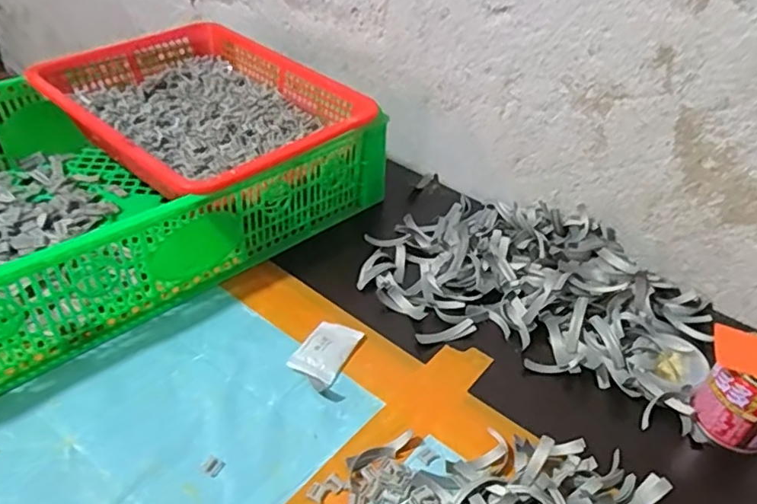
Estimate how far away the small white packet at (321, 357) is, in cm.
50.0
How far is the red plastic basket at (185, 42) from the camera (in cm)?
61.7
